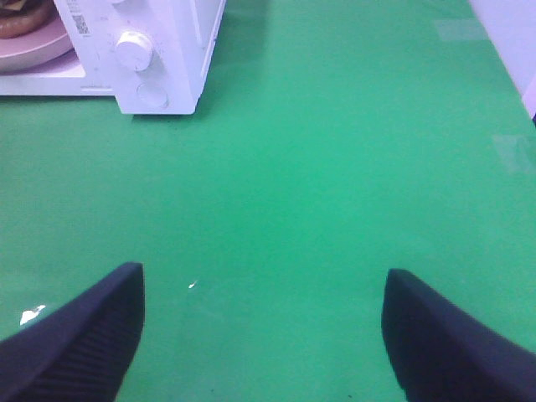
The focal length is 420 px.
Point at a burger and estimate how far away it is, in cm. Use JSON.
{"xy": [21, 16], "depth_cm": 49.5}
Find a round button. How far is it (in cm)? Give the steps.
Position in the image: (135, 50)
Edge pixels: (126, 66), (142, 34)
Apparent size = sqrt((142 - 126)^2 + (66 - 34)^2) = 36 px
True size ≈ 3.8 cm
Distance = focal length * true size / apparent size = 420 * 3.8 / 36 = 44.3 cm
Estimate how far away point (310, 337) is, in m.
0.350
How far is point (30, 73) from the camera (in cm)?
51.0
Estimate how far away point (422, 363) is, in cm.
9.9
